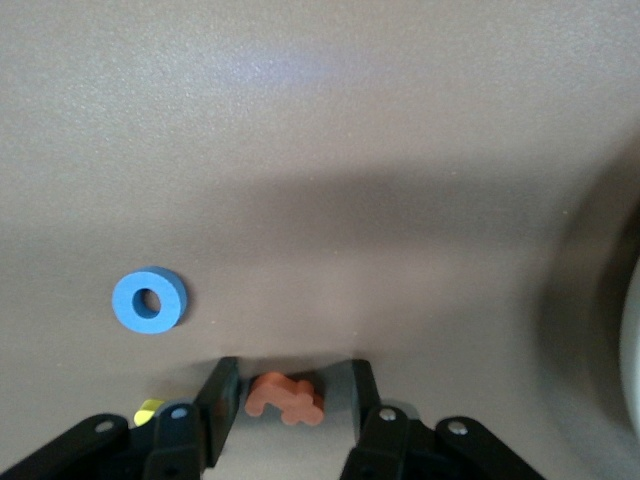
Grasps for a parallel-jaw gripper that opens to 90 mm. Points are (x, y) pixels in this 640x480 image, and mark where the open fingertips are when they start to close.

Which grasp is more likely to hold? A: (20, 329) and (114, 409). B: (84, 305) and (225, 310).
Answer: B

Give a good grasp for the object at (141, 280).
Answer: [[108, 249], [197, 341]]

